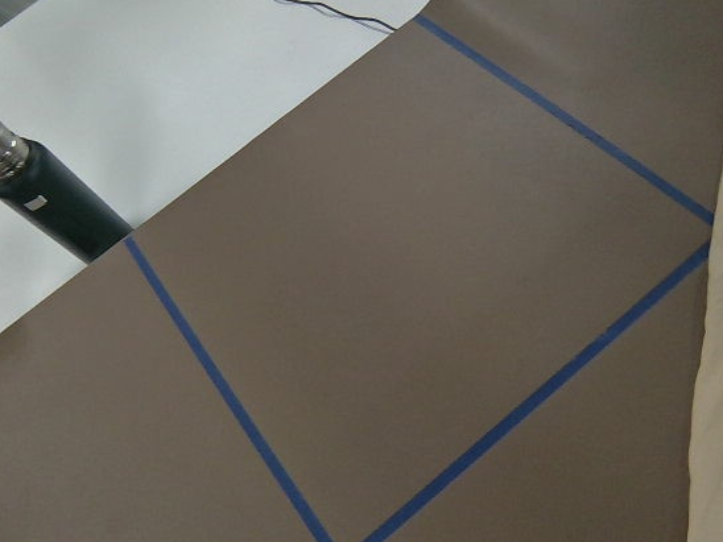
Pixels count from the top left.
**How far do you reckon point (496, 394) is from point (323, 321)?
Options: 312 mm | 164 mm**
164 mm

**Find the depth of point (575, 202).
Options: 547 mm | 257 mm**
547 mm

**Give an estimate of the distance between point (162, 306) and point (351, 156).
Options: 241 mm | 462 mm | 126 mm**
241 mm

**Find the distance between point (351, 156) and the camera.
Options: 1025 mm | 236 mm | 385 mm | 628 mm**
628 mm

